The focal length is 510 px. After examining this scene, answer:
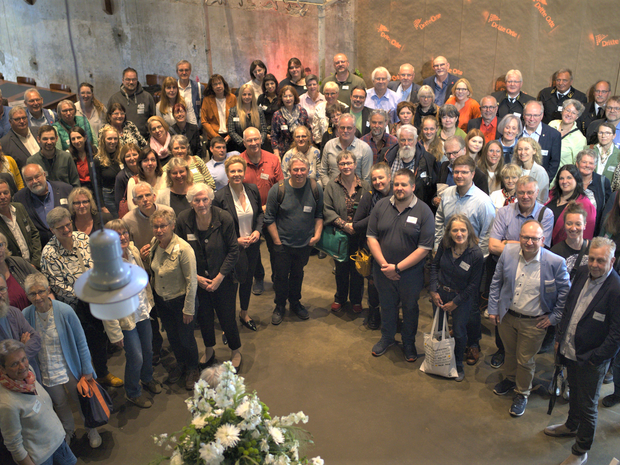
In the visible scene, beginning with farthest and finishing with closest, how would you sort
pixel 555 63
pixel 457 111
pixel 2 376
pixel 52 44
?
pixel 52 44
pixel 555 63
pixel 457 111
pixel 2 376

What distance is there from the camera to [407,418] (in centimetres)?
395

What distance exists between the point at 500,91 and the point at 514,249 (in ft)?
11.3

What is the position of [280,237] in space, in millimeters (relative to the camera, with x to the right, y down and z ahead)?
(-291, 53, 5036)

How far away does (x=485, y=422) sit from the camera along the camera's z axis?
3918 millimetres

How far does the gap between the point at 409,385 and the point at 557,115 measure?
430 centimetres

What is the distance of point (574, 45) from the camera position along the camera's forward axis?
7.32 meters

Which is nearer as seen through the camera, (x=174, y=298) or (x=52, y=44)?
(x=174, y=298)

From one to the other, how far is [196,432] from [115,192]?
341 cm

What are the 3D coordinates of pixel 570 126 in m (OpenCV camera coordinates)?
(2.97, -1.20, 5.79)

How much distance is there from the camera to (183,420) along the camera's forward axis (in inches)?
157

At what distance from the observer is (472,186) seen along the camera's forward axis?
4.51 m

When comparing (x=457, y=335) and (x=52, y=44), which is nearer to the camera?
(x=457, y=335)

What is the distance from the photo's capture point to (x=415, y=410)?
4.04 m

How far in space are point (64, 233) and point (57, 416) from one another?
1.29 m

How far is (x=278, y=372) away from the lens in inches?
177

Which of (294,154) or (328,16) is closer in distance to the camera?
(294,154)

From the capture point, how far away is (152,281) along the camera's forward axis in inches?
163

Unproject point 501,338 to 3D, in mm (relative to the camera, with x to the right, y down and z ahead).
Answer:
(1563, 865, 4137)

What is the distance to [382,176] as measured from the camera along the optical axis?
4.66 m

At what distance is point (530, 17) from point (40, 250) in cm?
733

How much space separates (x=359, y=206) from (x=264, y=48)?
6483 millimetres

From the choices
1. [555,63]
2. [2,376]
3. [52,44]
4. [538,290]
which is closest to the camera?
[2,376]
